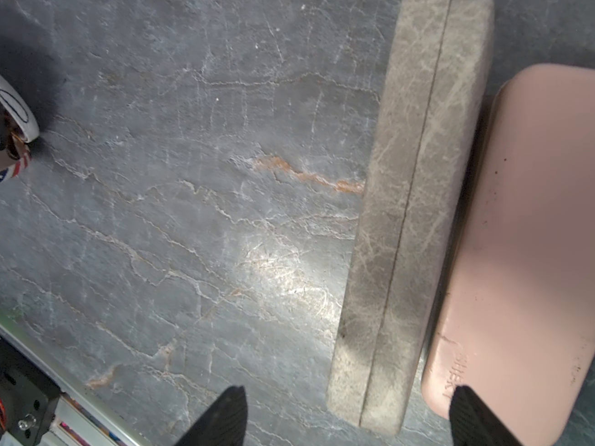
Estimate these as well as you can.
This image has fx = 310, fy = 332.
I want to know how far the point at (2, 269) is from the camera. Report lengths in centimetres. approx. 30.4 centimetres
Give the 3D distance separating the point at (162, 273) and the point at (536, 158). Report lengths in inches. approx. 9.4 inches
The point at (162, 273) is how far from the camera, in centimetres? approx. 24.0 centimetres
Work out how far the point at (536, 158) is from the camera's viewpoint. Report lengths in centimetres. approx. 11.5 centimetres
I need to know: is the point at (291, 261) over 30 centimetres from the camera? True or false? false
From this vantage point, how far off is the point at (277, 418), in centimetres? approx. 21.8 centimetres
